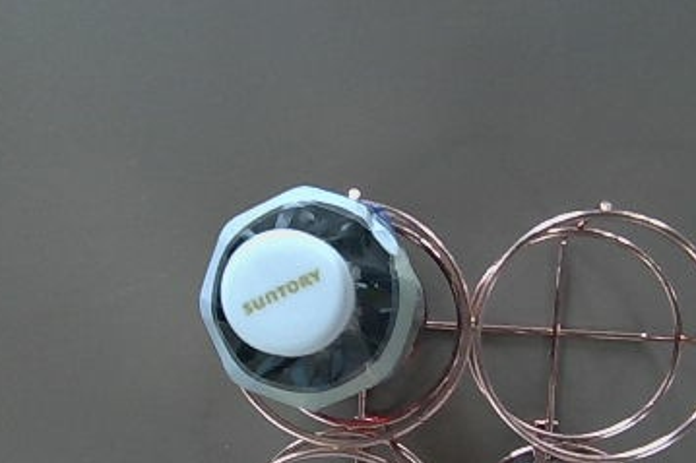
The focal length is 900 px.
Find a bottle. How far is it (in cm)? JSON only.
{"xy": [313, 295], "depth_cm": 22.2}
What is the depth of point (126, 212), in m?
0.43
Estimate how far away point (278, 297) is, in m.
0.22
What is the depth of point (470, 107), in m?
0.41
